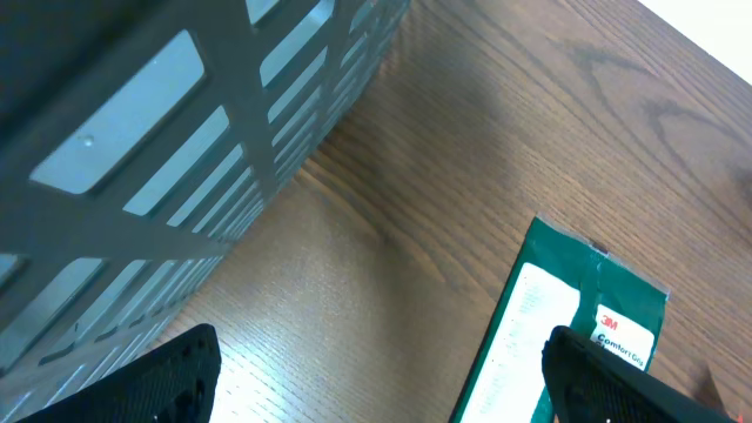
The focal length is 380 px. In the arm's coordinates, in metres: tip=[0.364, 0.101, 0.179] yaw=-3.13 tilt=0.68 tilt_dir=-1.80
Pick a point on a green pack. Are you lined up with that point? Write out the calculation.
Green pack: at (570, 288)
Spot straight below the gripper: (325, 309)
Error right in the picture ≈ 0.194 m
Error up in the picture ≈ 0.018 m
Picture right, in the arm's axes = (cos(yaw), sin(yaw)) = (cos(-3.13), sin(-3.13)) = (-1.000, -0.012)
Picture up, in the arm's axes = (-sin(yaw), cos(yaw)) = (0.012, -1.000)
Move = error right × picture right + error up × picture up = 0.194 × (-1.000, -0.012) + 0.018 × (0.012, -1.000) = (-0.194, -0.020) m
New position = tip + move = (0.364, 0.101) + (-0.194, -0.020) = (0.170, 0.081) m
Distance to move = √((-0.194)² + (-0.020)²) = 0.195 m
Lined up (within 0.02 m)? 0.195 ≥ 0.02, so no
